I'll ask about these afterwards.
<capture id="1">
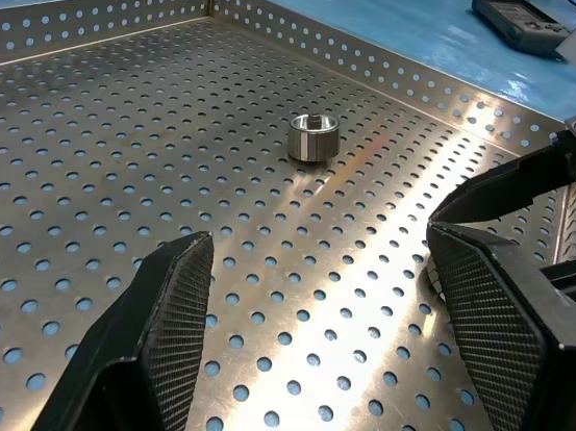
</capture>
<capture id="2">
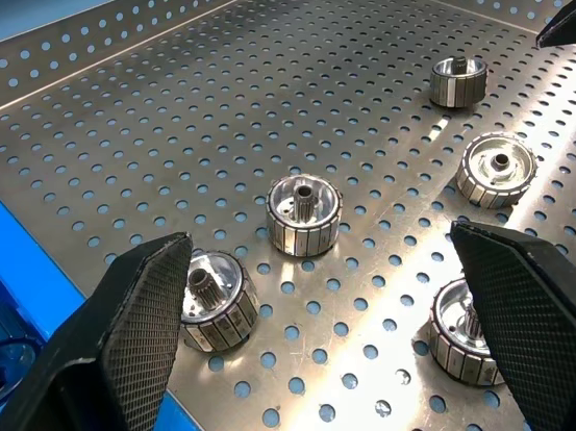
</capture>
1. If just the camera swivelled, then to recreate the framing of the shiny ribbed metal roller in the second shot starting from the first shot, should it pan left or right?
Left.
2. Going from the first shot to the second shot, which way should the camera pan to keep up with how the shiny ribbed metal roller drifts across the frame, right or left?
Right.
